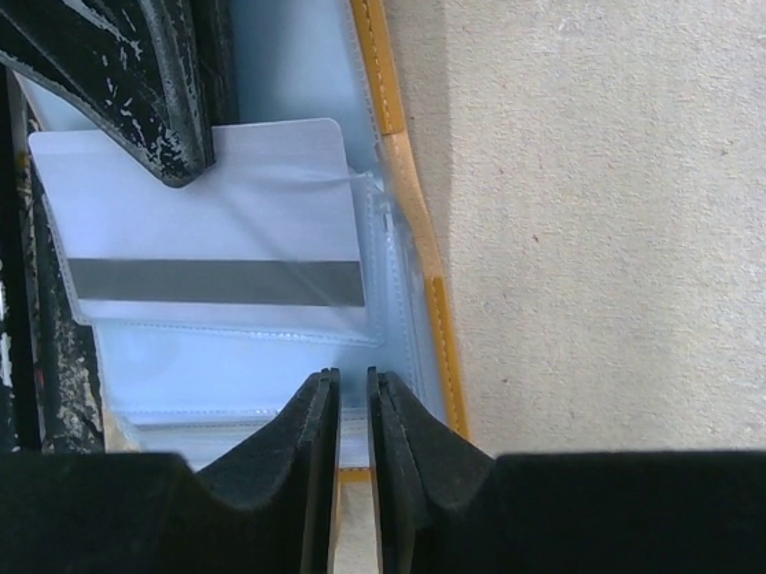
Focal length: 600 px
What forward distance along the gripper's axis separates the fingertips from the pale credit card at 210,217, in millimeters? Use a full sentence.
Projected onto the approach axis, the distance from the fingertips to the pale credit card at 210,217 comes to 21mm.
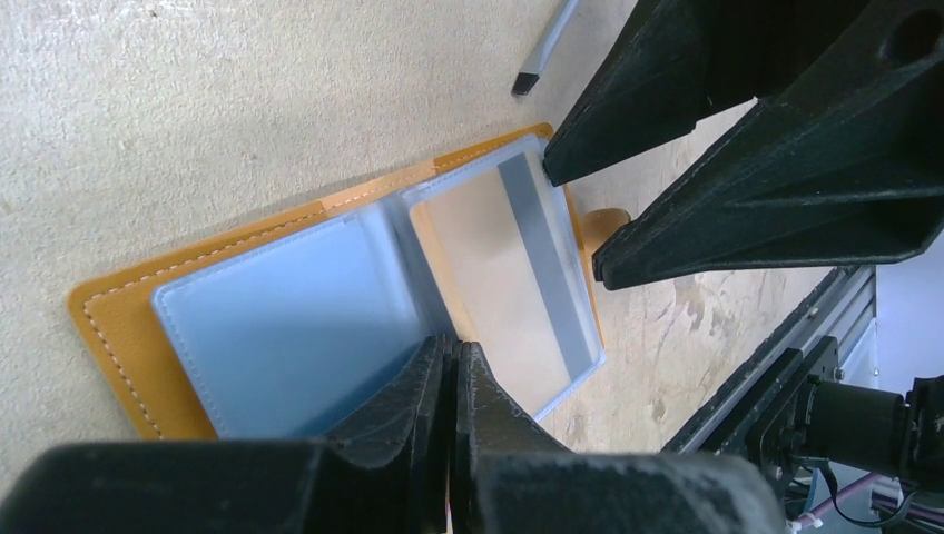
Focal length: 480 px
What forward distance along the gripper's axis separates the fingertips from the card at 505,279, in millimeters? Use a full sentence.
Projected onto the approach axis, the distance from the fingertips to the card at 505,279 comes to 22mm.
